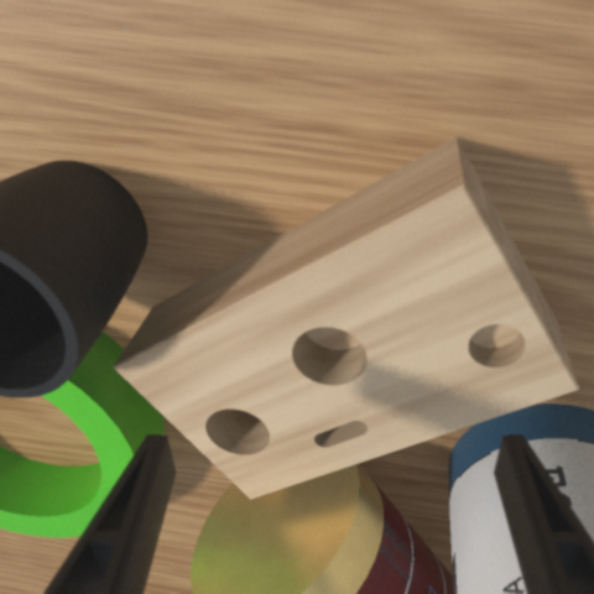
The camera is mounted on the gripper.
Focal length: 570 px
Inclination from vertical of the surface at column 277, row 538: 0 degrees
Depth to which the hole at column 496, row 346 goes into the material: 0.8 centimeters
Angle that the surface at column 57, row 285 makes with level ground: 90 degrees
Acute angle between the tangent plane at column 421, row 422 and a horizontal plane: 0 degrees
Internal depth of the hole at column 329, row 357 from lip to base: 1.5 centimeters
